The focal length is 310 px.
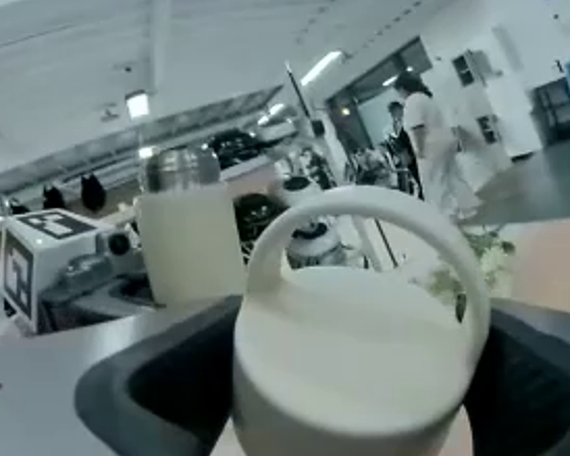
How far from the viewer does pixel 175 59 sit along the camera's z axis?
9.852 feet

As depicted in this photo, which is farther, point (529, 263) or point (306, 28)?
point (306, 28)

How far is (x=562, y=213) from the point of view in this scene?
1794 millimetres

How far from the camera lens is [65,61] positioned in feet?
7.517

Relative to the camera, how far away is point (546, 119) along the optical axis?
2.967 metres

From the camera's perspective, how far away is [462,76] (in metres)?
3.475

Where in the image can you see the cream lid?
[354,375]

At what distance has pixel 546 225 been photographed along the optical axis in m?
0.458

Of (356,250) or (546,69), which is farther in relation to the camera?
(546,69)

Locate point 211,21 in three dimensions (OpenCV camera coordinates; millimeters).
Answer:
(-778, -1870, 2559)

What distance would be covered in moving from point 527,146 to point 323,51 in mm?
3294

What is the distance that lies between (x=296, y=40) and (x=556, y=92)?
11.570 feet

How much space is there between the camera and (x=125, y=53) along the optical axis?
8.413 ft

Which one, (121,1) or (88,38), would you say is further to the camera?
(88,38)

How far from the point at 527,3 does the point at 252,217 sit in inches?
160.34

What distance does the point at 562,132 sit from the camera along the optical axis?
2892 mm

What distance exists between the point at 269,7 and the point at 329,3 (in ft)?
2.690

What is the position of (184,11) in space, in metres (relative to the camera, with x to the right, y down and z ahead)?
(-0.941, -1.751, 2.252)
